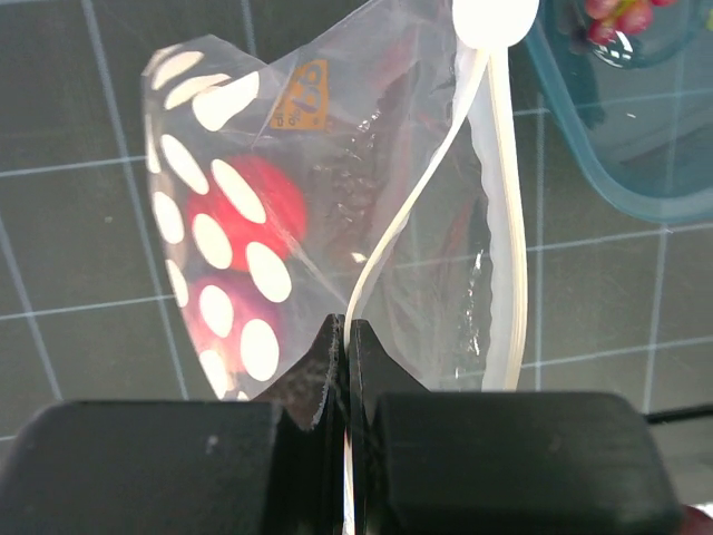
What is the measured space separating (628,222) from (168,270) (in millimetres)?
376

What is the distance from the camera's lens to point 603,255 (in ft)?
1.202

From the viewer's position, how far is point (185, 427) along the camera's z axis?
0.107ft

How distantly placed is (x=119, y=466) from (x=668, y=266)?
0.447 meters

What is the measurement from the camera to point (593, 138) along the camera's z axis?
0.338 m

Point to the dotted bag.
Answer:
[212, 240]

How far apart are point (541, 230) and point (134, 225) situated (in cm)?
32.2

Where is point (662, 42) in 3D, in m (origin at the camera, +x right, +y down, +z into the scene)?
(0.226, -0.168, 0.321)

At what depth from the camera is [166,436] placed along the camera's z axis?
0.032 metres

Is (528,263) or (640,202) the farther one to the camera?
(528,263)

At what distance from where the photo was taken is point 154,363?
365mm

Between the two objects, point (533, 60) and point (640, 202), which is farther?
point (640, 202)

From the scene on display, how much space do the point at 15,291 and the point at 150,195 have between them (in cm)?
13.5

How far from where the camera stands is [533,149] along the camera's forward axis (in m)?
0.337

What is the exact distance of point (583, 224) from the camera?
35.7cm

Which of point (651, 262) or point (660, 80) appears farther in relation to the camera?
point (651, 262)

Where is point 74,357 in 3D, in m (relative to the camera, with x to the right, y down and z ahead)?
(-0.234, 0.072, 0.357)

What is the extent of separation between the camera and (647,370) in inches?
15.86
